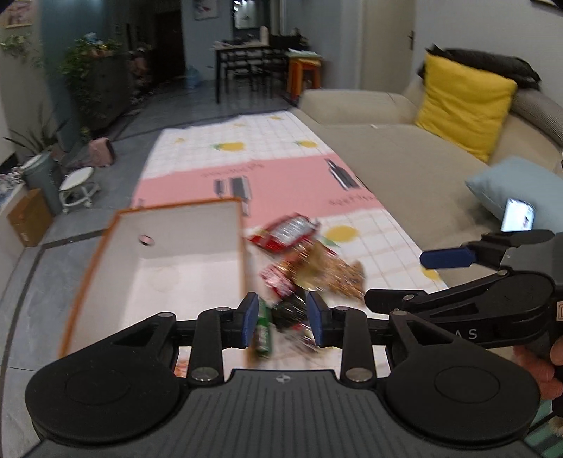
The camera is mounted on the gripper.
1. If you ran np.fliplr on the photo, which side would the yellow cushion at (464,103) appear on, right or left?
Left.
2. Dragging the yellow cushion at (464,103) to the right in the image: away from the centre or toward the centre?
Away from the centre.
